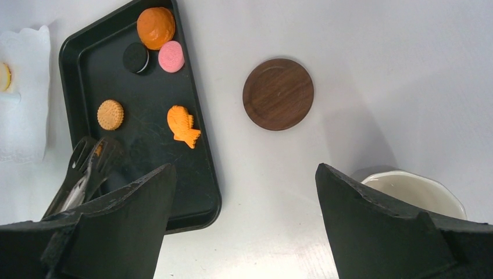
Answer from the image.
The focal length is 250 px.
What's the lateral misalignment of the orange bun at <156, 27> relative to the jaws, in millimeters?
left: 128
What distance lies between the black cookie at <136, 57> and the tips of the gripper, in millimeters? Digits only.
322
Could you work out how far sideways the hand needs to shift to line up with the tan cookie at <110, 114>, in millimeters?
left: 215
whats the distance to the dark wooden coaster at <278, 93> from the gripper fingers
Use millimeters. Digits only.
179
Sideways distance, fingertips to the orange fish cake at <182, 126>, in millimeters?
left: 88
If you want to line up with the pink round at <171, 56>, is it a left or a right move?
left
